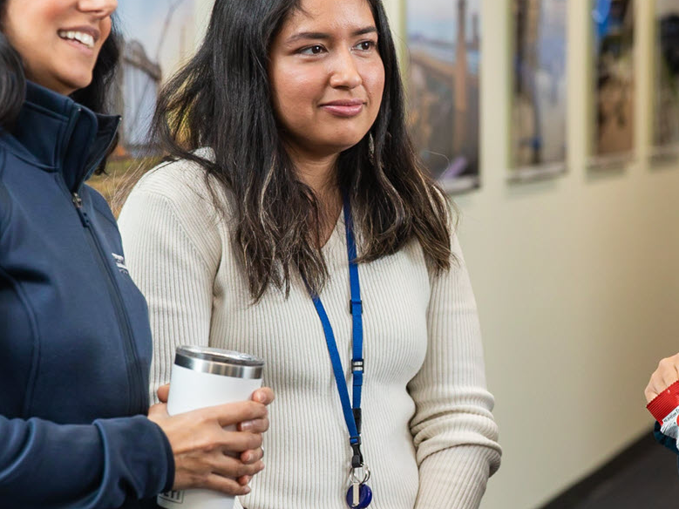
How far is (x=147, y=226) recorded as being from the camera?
5.69 ft

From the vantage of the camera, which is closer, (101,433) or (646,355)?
(101,433)

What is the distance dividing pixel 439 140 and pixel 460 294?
2604 mm

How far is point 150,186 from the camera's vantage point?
5.87 feet

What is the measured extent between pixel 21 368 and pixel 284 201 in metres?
0.46

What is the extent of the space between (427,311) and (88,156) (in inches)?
20.2

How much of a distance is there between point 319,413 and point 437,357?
21 cm

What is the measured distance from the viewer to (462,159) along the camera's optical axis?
4.67 meters

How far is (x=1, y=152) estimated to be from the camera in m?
1.46

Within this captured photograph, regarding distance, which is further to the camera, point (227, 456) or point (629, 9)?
point (629, 9)

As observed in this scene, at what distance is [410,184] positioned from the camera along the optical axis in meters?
1.92

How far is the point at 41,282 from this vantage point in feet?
4.70

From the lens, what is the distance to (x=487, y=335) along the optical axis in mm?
4866

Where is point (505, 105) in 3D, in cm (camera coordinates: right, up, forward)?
(54, 49, 507)

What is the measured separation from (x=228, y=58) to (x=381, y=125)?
212 millimetres

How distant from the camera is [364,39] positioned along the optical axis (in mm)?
1833

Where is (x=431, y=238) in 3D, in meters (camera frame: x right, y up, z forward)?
(0.11, 0.02, 1.90)

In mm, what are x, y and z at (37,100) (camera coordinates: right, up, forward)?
(-277, 142, 1493)

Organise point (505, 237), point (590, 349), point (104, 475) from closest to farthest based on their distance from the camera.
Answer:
point (104, 475) → point (505, 237) → point (590, 349)

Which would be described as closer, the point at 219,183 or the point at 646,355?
the point at 219,183

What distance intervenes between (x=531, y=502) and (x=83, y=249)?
4.11m

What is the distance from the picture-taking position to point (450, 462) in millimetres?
1855

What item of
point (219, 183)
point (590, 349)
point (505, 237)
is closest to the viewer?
point (219, 183)
